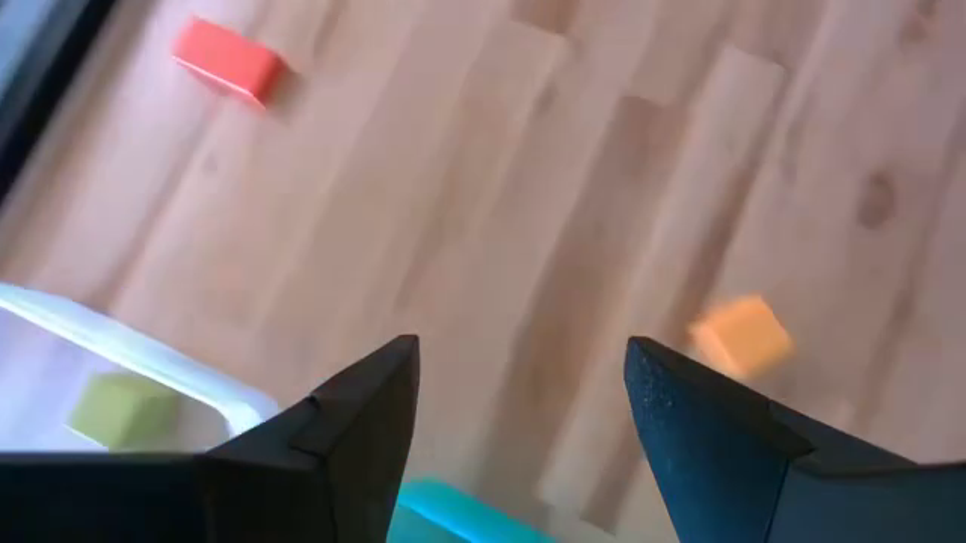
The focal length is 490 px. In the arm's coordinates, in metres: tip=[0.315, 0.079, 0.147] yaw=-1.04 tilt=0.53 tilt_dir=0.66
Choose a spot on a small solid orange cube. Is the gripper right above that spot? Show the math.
Small solid orange cube: pixel (743, 340)
Going straight down, the gripper lands at: (528, 361)
Error right in the picture ≈ 0.103 m
Error up in the picture ≈ 0.010 m
Picture right, in the arm's axes = (cos(yaw), sin(yaw)) = (cos(-1.04), sin(-1.04)) = (0.506, -0.862)
Picture up, in the arm's axes = (-sin(yaw), cos(yaw)) = (0.862, 0.506)
Move = error right × picture right + error up × picture up = 0.103 × (0.506, -0.862) + 0.010 × (0.862, 0.506) = (0.061, -0.084) m
Goal = tip + move = (0.315, 0.079) + (0.061, -0.084) = (0.376, -0.005) m
Length of the move = √(0.061² + (-0.084)²) = 0.104 m
Lined up (within 0.02 m)? 0.104 ≥ 0.02, so no
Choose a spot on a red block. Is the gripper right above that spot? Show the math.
Red block: pixel (216, 53)
Going straight down, the gripper lands at: (528, 361)
Error right in the picture ≈ -0.183 m
Error up in the picture ≈ 0.180 m
Picture right, in the arm's axes = (cos(yaw), sin(yaw)) = (cos(-1.04), sin(-1.04)) = (0.506, -0.862)
Picture up, in the arm's axes = (-sin(yaw), cos(yaw)) = (0.862, 0.506)
Move = error right × picture right + error up × picture up = -0.183 × (0.506, -0.862) + 0.180 × (0.862, 0.506) = (0.063, 0.249) m
Goal = tip + move = (0.315, 0.079) + (0.063, 0.249) = (0.378, 0.328) m
Length of the move = √(0.063² + 0.249²) = 0.257 m
Lined up (within 0.02 m)? 0.257 ≥ 0.02, so no
